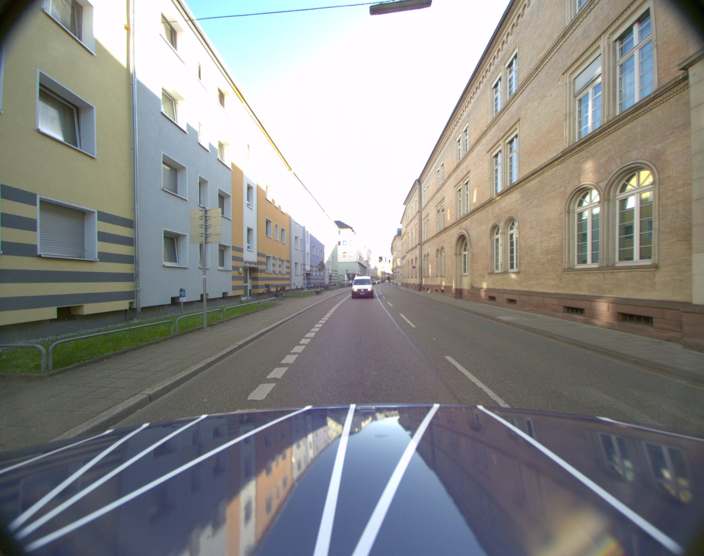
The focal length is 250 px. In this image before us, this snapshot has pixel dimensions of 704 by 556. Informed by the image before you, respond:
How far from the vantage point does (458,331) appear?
8021 mm

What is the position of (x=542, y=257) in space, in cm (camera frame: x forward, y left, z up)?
(989, -756, 94)

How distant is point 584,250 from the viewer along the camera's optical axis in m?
8.54

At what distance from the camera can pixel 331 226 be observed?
45.2m

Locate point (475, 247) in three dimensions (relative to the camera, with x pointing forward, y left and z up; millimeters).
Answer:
(15895, -7889, 2133)

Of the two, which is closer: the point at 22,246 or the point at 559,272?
the point at 22,246

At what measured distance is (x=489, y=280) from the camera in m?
14.1

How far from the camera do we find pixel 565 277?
28.6 feet

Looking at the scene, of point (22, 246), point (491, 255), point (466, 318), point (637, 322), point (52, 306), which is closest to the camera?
point (22, 246)

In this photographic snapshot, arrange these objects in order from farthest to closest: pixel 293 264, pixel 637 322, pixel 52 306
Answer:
1. pixel 293 264
2. pixel 637 322
3. pixel 52 306

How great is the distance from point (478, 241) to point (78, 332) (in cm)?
1786

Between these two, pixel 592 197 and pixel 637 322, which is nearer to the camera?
pixel 637 322

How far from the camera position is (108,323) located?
23.5 ft

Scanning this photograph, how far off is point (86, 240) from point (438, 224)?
79.4ft

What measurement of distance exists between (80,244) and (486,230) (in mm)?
17079

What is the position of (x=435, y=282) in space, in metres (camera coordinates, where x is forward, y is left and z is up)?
(25.23, -8.36, -0.21)

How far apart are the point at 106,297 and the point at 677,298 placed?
14367 mm

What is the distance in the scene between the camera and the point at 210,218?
7.04m

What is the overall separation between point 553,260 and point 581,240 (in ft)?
3.49

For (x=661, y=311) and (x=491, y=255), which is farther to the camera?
(x=491, y=255)

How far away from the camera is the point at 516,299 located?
37.7 feet

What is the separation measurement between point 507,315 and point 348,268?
56301 millimetres

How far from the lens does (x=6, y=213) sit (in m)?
4.94
